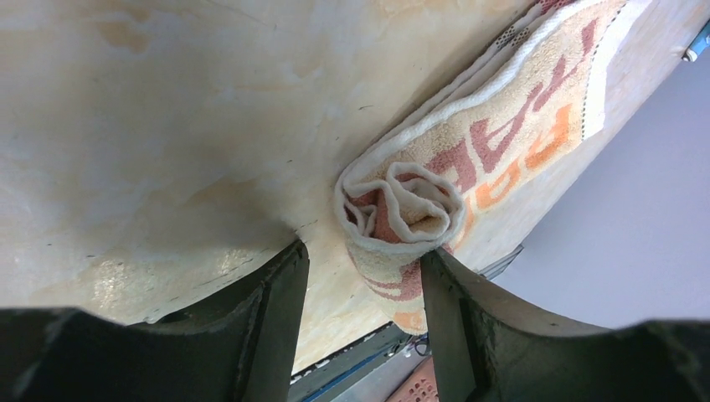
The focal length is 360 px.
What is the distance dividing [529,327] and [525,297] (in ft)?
2.652

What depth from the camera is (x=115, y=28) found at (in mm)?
62

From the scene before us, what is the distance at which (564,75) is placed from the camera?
166 millimetres

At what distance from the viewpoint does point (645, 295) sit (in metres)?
0.635

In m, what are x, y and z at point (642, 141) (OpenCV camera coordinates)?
(0.487, -0.103, 0.618)

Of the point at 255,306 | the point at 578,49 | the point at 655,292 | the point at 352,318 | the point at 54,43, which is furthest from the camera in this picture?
the point at 655,292

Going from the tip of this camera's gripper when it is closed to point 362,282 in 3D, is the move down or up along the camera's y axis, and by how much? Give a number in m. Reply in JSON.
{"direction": "down", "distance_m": 0.034}

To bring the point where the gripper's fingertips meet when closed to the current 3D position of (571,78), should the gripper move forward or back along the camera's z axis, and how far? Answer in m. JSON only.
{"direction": "forward", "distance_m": 0.026}

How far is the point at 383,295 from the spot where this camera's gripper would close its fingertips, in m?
0.030

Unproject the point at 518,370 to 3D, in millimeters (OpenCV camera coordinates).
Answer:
(25, 27, 57)

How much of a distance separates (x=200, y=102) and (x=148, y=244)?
0.143 feet

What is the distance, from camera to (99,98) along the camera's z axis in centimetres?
6.7

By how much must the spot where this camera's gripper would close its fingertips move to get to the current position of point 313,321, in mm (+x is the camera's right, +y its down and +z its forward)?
(-29, 54, 72)

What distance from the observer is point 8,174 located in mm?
66

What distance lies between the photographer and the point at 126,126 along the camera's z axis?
0.074 metres

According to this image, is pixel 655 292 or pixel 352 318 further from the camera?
pixel 655 292

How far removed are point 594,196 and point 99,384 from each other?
789 millimetres

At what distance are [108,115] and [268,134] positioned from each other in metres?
0.038

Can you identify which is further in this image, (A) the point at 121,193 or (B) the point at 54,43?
(A) the point at 121,193

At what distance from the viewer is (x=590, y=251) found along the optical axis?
686 mm

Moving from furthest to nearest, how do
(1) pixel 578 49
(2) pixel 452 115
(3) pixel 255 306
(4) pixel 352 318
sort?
(4) pixel 352 318 → (1) pixel 578 49 → (2) pixel 452 115 → (3) pixel 255 306

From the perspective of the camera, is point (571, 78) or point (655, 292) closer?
point (571, 78)

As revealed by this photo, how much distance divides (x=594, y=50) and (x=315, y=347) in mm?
247

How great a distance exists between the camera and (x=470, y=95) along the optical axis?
0.138 meters

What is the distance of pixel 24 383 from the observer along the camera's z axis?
0.097ft

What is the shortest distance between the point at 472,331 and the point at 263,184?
0.072m

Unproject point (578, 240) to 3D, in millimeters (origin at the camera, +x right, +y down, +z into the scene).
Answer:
(422, 77, 698)
